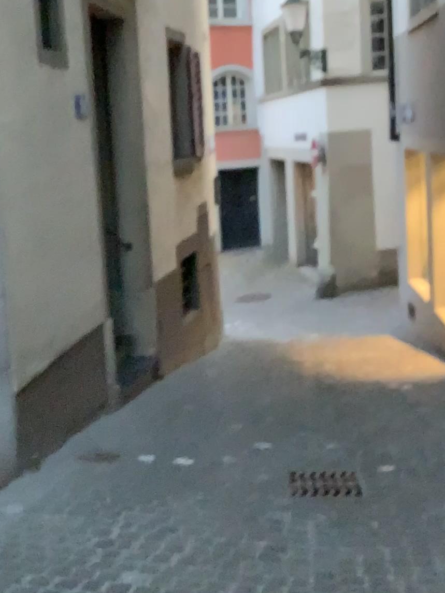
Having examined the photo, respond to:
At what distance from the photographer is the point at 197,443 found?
5.03 metres

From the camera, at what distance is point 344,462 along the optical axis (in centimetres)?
471

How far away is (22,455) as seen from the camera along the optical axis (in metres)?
4.49

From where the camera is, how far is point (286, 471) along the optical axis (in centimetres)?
458

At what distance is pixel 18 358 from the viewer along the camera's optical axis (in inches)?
181

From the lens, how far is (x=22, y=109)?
14.6 feet

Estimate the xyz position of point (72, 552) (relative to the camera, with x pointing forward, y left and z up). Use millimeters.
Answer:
(3462, 606, -1025)

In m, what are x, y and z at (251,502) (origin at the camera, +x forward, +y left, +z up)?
(4.12, -0.13, -0.97)

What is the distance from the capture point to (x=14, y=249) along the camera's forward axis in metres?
4.39

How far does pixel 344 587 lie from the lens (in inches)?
127

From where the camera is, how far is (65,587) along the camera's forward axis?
3.15 meters
